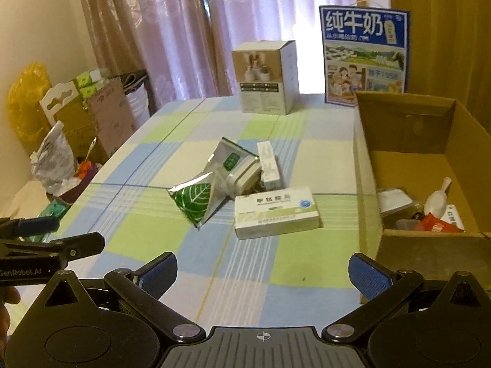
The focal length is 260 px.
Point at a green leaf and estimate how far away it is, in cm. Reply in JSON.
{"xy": [192, 200], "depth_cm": 41.7}
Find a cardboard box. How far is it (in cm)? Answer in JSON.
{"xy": [264, 65], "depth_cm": 58.7}
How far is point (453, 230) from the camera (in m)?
0.26
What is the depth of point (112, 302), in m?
0.07
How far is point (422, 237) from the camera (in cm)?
18.3
